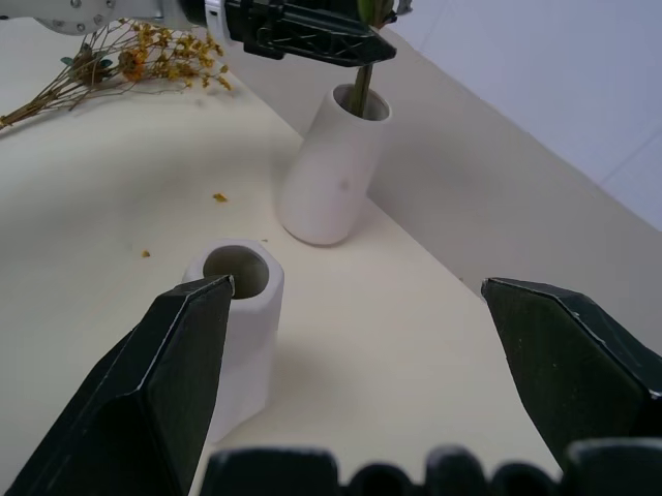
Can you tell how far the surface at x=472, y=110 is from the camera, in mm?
700 mm, roughly.
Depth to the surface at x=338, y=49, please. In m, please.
0.239 m.
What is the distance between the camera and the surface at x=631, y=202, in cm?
Close to 64.6 cm.
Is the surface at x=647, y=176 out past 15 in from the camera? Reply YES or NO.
YES
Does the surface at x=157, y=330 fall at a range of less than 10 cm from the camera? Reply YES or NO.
YES
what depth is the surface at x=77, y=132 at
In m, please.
Roughly 0.393 m from the viewpoint.
